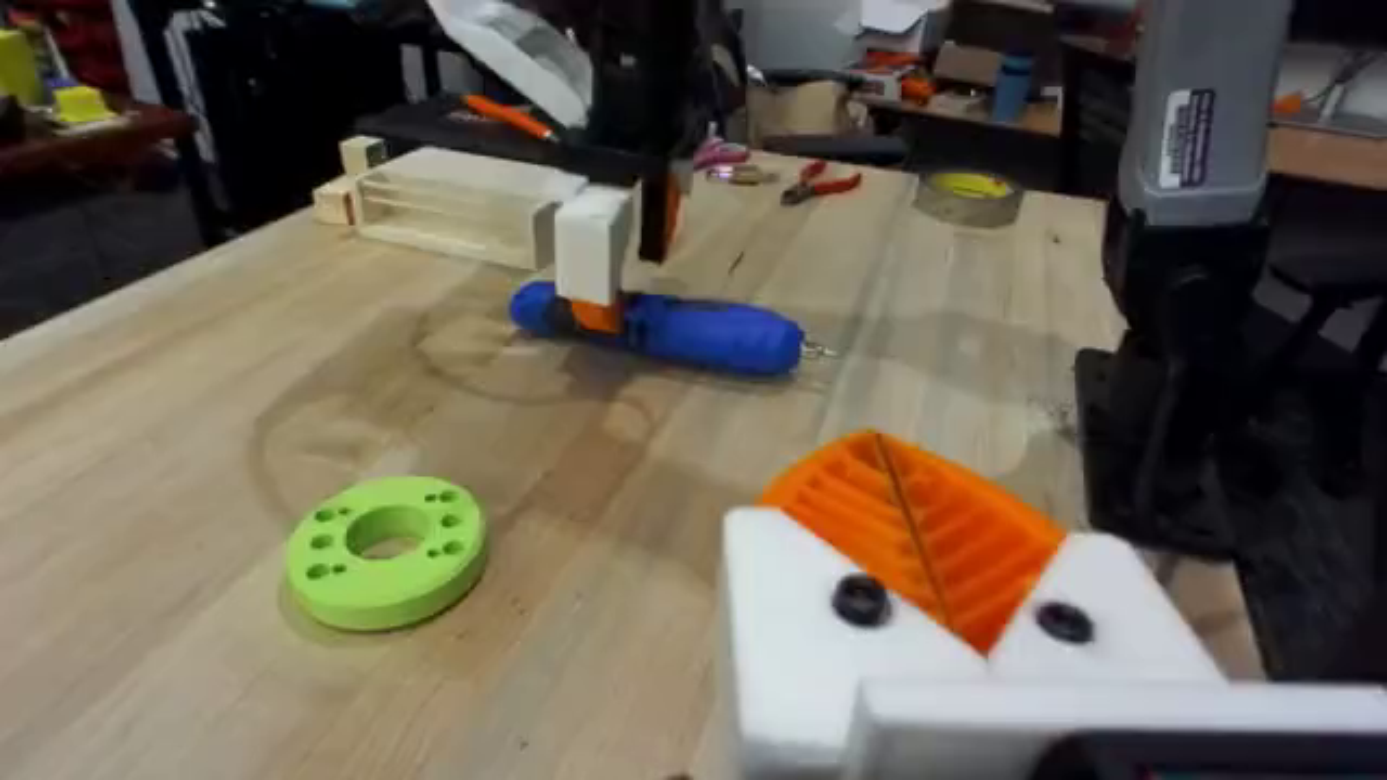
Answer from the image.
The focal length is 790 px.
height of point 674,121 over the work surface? Its height is 16.4 centimetres.
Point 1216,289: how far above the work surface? Its height is 12.2 centimetres.
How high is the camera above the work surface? It's 28.0 centimetres up.
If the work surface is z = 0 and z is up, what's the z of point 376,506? It's 2.0 centimetres up.
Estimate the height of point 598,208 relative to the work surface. It's 12.1 centimetres up.
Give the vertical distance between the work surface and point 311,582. It's 2.0 centimetres up.
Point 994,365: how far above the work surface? Its height is 0.0 centimetres.
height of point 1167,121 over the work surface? It's 19.5 centimetres up.
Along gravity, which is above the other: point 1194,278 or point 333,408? Point 1194,278 is higher.
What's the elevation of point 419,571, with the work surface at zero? It's 2.1 centimetres up.
